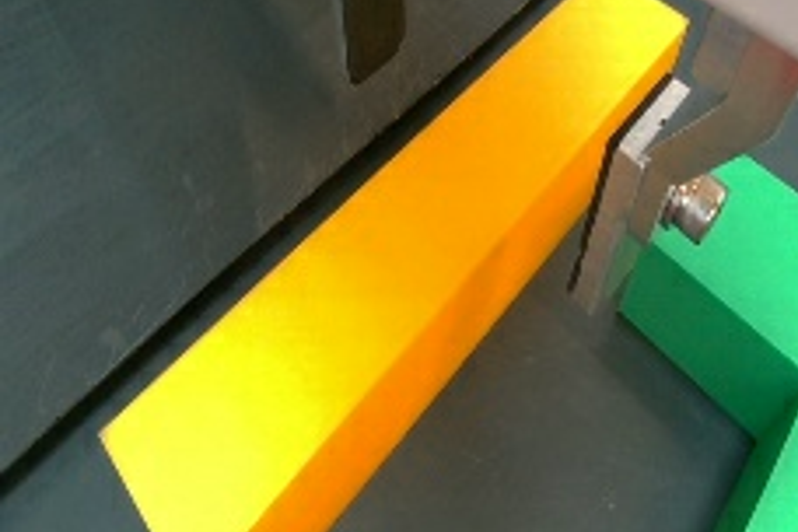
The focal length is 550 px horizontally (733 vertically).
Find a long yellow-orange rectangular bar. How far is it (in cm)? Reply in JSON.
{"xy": [250, 446], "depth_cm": 12.0}
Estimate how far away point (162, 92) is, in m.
0.163
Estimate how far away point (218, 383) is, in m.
0.127
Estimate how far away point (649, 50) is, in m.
0.185
